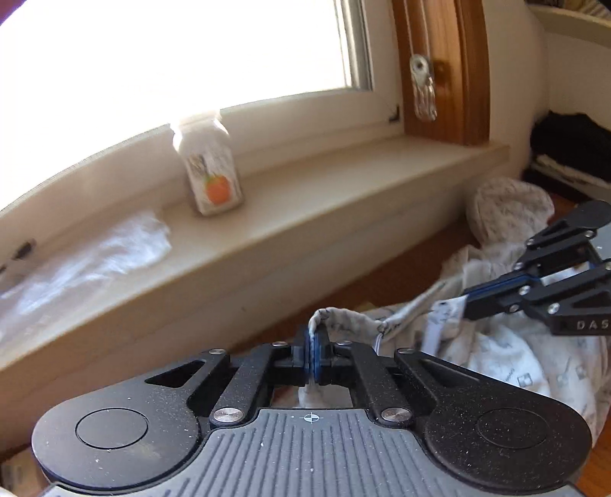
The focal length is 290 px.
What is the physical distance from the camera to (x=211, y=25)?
21.6 cm

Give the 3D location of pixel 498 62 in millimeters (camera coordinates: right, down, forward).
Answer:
(315, -330, 306)

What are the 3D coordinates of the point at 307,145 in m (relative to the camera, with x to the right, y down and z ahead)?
(-0.003, -0.133, 0.313)

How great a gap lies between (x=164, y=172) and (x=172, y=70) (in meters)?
0.114

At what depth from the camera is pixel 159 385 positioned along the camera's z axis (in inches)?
2.51

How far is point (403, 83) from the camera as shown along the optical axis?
13.14 inches

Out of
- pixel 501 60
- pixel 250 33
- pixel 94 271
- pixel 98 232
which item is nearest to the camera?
pixel 94 271

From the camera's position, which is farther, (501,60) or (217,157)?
(501,60)

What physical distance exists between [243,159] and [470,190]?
0.323 metres

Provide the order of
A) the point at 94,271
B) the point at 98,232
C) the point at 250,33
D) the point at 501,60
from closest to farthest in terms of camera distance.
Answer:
the point at 94,271 → the point at 98,232 → the point at 250,33 → the point at 501,60

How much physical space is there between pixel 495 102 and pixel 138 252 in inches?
20.40

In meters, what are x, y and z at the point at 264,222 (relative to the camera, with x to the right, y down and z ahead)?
(-0.030, -0.024, 0.185)

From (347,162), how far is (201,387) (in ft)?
0.869

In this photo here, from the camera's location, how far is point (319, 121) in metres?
0.308

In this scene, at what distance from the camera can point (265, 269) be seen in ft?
0.595

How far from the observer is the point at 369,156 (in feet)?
0.966

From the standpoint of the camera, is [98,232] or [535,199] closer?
[98,232]

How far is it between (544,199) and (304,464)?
1.473 ft

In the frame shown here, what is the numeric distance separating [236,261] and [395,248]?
20.9 centimetres

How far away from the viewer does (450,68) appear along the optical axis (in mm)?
271

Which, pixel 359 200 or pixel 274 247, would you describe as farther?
pixel 359 200

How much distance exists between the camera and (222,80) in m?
0.254

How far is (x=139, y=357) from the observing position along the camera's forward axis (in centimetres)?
18.6
